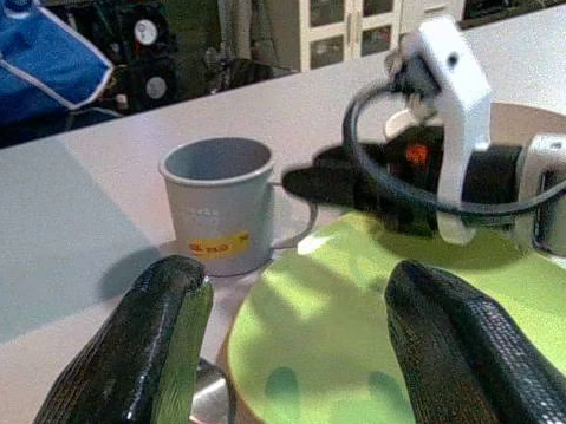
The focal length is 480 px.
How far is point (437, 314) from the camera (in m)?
0.078
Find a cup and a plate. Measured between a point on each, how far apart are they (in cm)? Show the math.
Cup: pixel (221, 191), depth ≈ 30.6 cm
Plate: pixel (316, 372), depth ≈ 25.6 cm
Offset in the image plane ≈ 11.4 cm
Depth offset = 30.6 - 25.6 = 5.0 cm
Total distance = √(offset in the image plane² + depth offset²) = √(11.4² + 5.0²) = 12.4 cm
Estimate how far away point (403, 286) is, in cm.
9.4
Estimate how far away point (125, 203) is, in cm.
45.3
